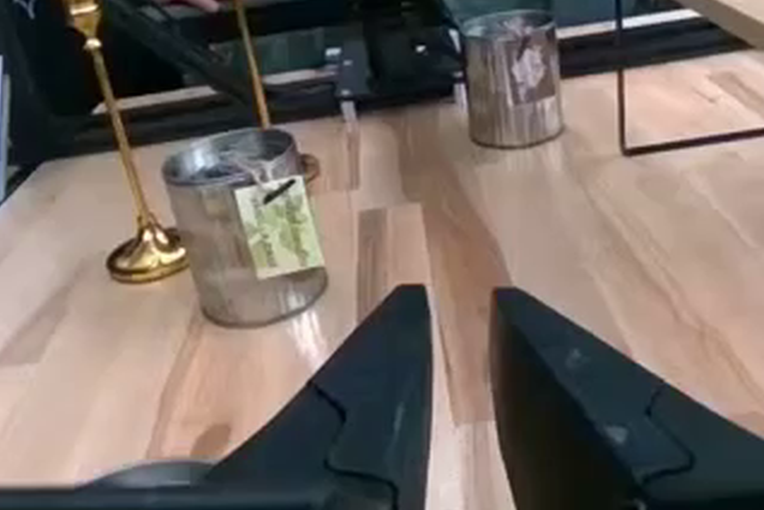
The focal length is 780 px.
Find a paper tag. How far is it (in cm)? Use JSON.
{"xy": [272, 203], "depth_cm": 40.4}
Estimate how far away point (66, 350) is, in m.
0.446
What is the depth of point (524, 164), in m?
0.585
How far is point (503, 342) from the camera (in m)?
0.093
